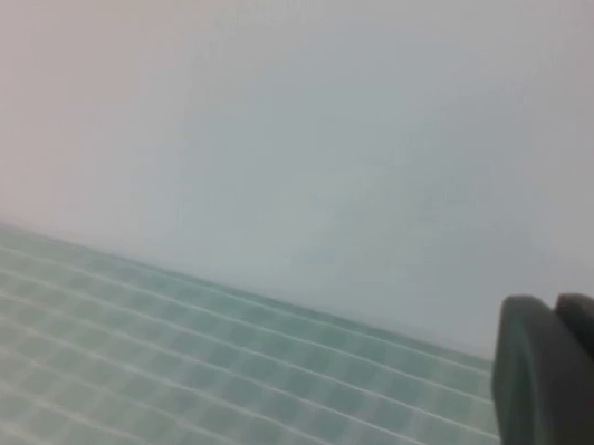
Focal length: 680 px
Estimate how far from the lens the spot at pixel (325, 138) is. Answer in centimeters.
66.5 cm
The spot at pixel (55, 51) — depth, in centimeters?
76.2 cm
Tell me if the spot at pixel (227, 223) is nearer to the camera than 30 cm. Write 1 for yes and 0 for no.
0
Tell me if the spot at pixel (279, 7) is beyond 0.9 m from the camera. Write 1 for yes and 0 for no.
0
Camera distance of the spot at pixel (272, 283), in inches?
31.6 in
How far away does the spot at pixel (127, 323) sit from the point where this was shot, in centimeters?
80.2 cm
